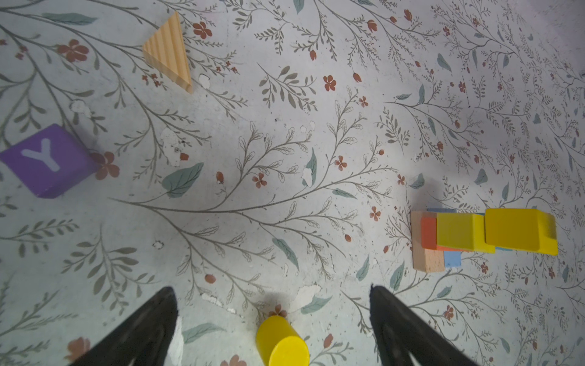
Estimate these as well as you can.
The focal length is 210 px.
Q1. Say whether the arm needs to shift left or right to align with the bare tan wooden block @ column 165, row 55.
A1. left

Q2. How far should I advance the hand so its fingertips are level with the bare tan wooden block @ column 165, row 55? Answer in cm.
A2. around 11 cm

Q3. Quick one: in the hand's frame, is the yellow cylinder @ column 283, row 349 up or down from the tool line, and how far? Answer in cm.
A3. 7 cm down

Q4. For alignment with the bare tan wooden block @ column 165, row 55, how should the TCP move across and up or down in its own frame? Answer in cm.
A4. 8 cm left / 10 cm up

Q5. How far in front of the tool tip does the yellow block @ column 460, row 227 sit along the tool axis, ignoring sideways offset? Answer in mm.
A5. around 83 mm

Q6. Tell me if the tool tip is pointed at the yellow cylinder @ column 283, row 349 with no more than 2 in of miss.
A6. nope

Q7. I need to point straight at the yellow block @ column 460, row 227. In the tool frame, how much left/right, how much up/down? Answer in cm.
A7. 17 cm right / 3 cm down

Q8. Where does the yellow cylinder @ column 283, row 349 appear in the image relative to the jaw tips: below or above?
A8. below

